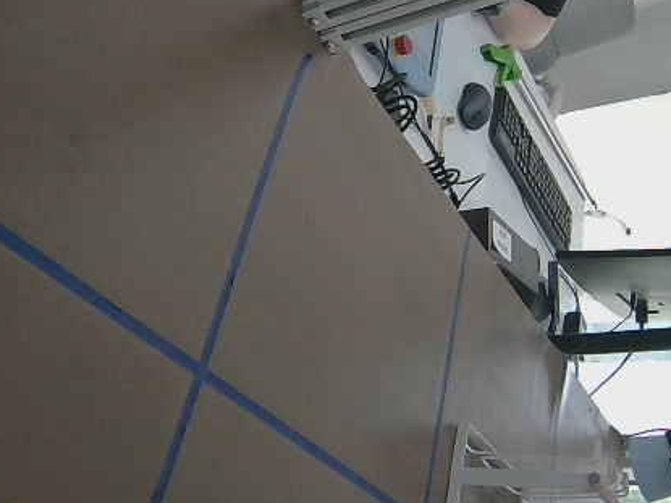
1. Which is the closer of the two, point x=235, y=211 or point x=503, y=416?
point x=235, y=211
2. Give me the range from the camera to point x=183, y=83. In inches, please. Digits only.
23.3
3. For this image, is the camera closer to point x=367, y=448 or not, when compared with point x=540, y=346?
yes
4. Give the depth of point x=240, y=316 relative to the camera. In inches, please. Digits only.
24.4
